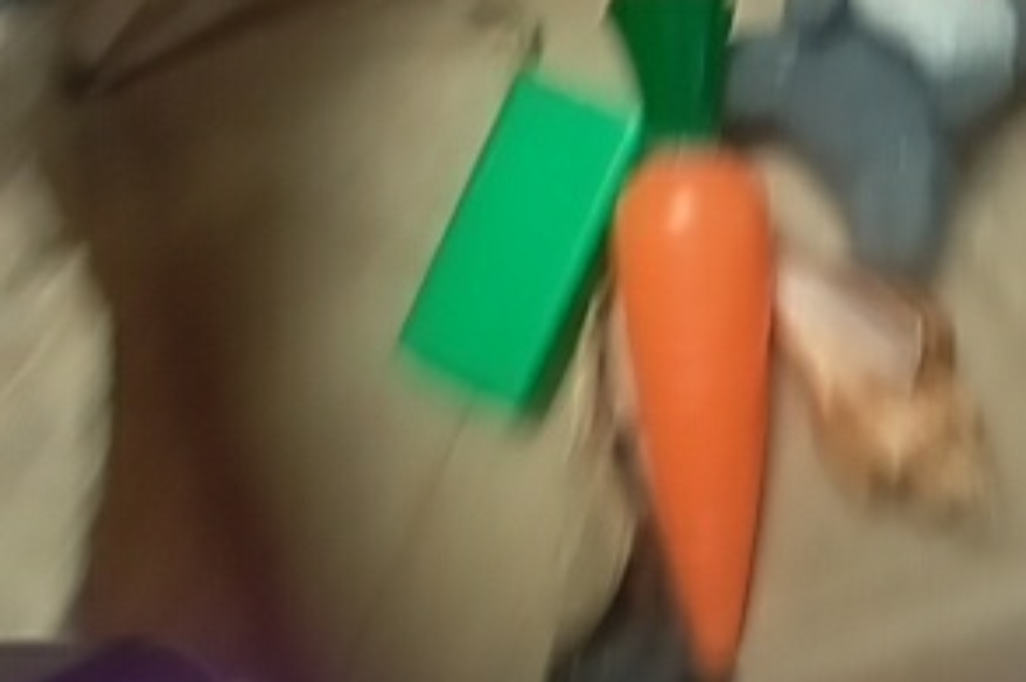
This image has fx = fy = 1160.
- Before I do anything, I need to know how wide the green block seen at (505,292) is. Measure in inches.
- approximately 1 inch
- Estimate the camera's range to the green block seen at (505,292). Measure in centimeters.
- approximately 22 centimeters
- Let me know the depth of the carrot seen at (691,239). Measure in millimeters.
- approximately 203 millimeters
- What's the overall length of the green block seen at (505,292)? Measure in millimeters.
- approximately 58 millimeters
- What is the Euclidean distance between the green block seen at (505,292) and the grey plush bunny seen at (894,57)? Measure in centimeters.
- approximately 8 centimeters
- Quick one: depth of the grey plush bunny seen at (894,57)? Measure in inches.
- approximately 8 inches
